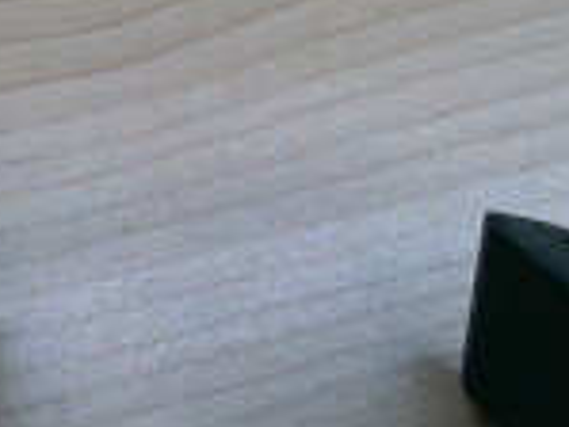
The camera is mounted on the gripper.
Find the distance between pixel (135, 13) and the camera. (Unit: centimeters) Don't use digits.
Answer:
Fourteen centimetres.
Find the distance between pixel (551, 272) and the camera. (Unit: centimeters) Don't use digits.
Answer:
Eight centimetres.
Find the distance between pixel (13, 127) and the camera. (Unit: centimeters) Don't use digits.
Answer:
Twelve centimetres.
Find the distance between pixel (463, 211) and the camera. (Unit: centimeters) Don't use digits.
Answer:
Thirteen centimetres.
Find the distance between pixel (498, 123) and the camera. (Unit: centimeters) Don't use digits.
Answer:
Fourteen centimetres.
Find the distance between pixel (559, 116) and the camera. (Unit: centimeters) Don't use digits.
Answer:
Fourteen centimetres.
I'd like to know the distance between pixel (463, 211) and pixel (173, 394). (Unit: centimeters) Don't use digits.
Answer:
Five centimetres.
